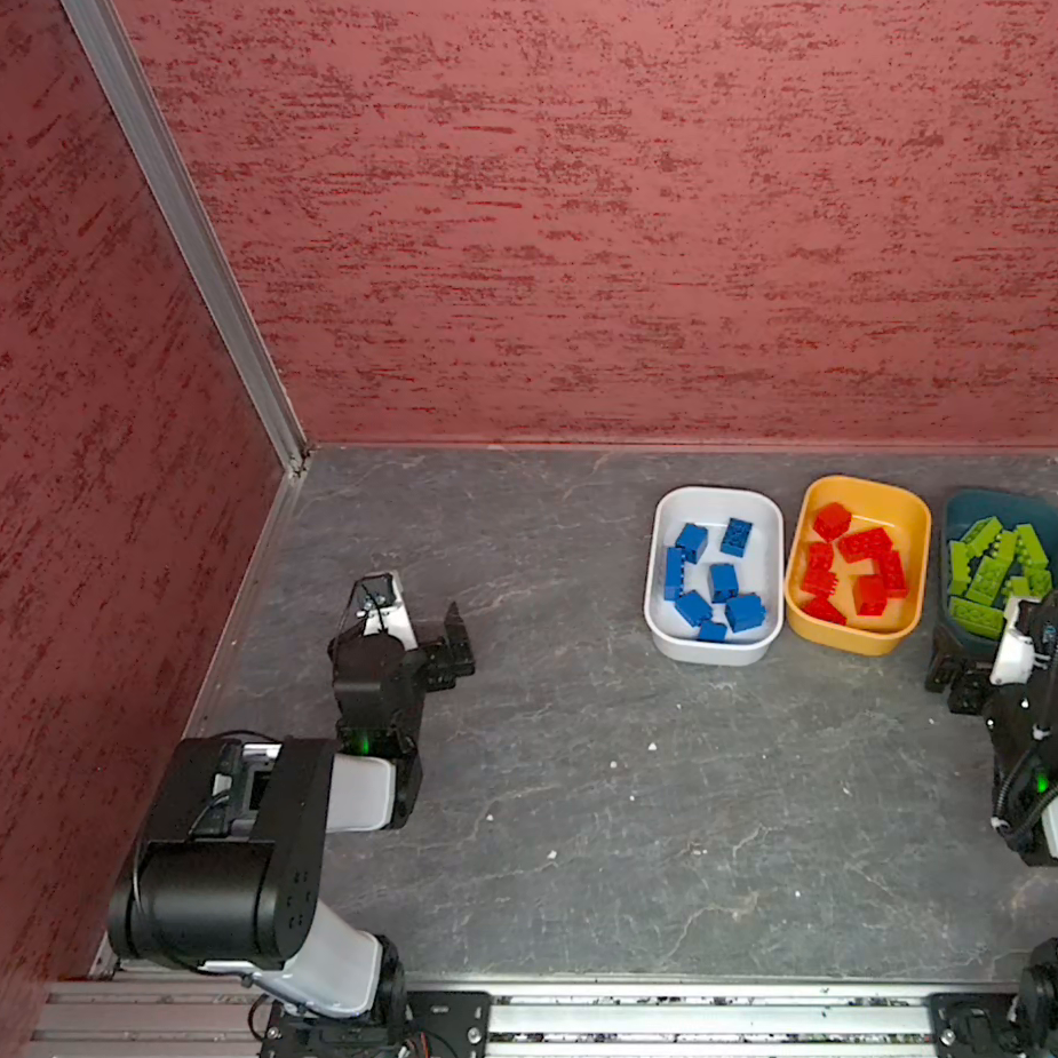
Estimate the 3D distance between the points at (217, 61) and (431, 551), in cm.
59.7
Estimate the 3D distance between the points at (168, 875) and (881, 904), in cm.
65.2
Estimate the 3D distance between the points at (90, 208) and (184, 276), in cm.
16.5
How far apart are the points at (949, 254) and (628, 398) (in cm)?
46.5
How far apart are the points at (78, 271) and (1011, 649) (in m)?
0.988
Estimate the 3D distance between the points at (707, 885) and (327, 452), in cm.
82.9
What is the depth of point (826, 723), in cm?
96.3
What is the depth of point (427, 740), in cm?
94.4
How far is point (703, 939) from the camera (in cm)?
81.4
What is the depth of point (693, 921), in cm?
82.3
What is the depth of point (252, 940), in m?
0.449
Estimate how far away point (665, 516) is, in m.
1.087
